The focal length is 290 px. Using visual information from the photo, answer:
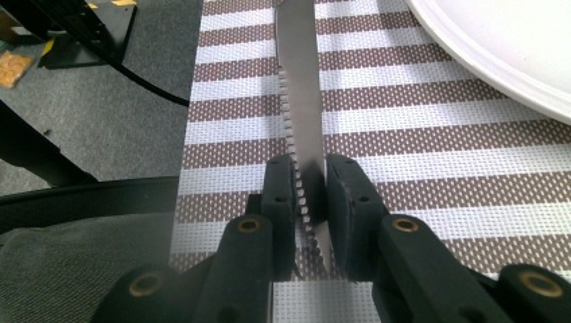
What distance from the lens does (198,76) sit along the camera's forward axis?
142mm

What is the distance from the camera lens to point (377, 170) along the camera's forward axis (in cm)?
11.4

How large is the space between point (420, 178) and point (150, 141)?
37.82 inches

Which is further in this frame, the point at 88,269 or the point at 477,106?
the point at 88,269

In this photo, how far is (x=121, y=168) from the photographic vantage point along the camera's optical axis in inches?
35.65

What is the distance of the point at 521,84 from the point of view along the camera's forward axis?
0.10 m

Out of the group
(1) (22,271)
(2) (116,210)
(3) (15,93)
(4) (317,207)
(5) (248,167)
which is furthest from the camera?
(3) (15,93)

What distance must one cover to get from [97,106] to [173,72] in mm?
287

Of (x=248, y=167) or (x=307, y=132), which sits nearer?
(x=307, y=132)

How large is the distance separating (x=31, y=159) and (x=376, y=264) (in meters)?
0.40

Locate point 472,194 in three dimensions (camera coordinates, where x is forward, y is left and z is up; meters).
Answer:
(0.107, -0.069, -0.012)

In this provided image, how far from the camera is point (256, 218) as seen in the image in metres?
0.07

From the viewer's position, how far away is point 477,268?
9.7 cm

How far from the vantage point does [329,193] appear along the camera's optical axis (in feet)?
0.29

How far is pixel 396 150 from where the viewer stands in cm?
11.7

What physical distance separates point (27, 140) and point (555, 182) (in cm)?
42.4

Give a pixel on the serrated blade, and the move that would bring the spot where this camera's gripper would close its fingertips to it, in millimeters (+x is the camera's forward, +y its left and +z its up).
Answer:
(300, 81), offset (-16, 3, 33)

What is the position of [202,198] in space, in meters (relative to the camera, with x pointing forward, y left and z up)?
(0.116, 0.033, -0.015)
